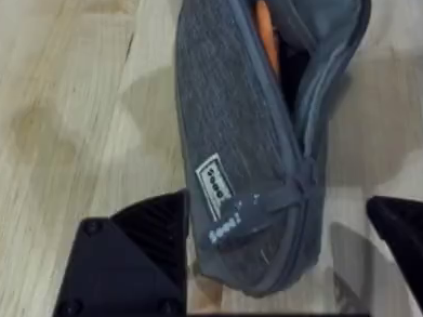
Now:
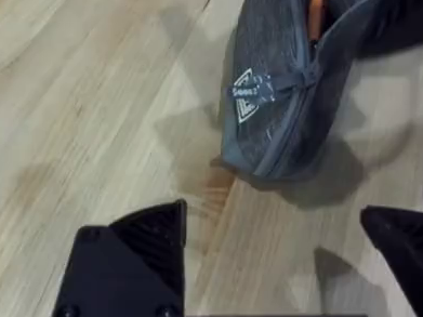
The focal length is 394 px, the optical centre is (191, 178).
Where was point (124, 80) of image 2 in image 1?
[49, 185]
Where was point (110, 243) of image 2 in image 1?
on the gripper
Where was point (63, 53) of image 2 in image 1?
out of view
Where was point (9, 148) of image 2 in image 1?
out of view
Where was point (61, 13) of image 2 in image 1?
out of view
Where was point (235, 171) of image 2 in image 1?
[220, 279]
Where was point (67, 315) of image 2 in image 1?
on the gripper
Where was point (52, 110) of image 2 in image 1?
out of view
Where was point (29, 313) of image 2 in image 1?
out of view
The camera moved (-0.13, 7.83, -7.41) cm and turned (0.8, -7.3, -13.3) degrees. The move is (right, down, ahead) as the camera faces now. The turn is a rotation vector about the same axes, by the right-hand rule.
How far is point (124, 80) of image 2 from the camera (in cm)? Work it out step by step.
Same point in image 1: (49, 185)
Lens distortion: small
Without the rotation = (49, 185) rotated by (-0.8, 7.3, 13.3) degrees = (105, 164)
Disparity in y = 164 - 80 = 84 px
Pixels from centre = 164 - 178 = -14 px
Depth = (focal length × move down - pixels from centre × move ahead) / disparity = (394 × 7.83 - (-14) × (-7.41)) / 84 = (3085.02 - 103.74) / 84 = 2981.28 / 84 = 35.5 cm
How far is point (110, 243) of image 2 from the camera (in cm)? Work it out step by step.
Same point in image 1: it moves with the camera, so can't triangulate
Estimated depth ≈ 15.0 cm
